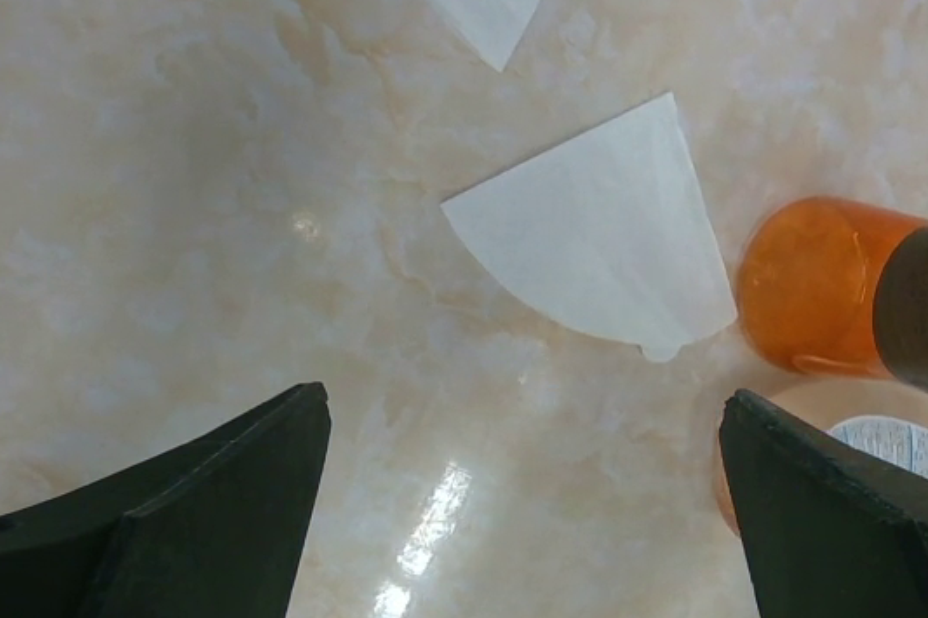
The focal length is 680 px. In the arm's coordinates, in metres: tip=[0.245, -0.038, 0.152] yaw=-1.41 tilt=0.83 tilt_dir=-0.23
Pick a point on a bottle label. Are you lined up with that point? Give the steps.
Bottle label: pixel (907, 444)
Spot straight below the gripper: (390, 328)
Offset right in the picture ≈ 0.236 m
Offset up in the picture ≈ -0.063 m
Picture right, in the arm's axes = (cos(yaw), sin(yaw)) = (cos(-1.41), sin(-1.41)) = (0.160, -0.987)
Picture up, in the arm's axes = (-sin(yaw), cos(yaw)) = (0.987, 0.160)
Move = offset right × picture right + offset up × picture up = 0.236 × (0.160, -0.987) + (-0.063) × (0.987, 0.160) = (-0.024, -0.243) m
Goal = tip + move = (0.245, -0.038) + (-0.024, -0.243) = (0.221, -0.281) m
Distance to move = √((-0.024)² + (-0.243)²) = 0.244 m
Lined up (within 0.02 m)? 0.244 ≥ 0.02, so no
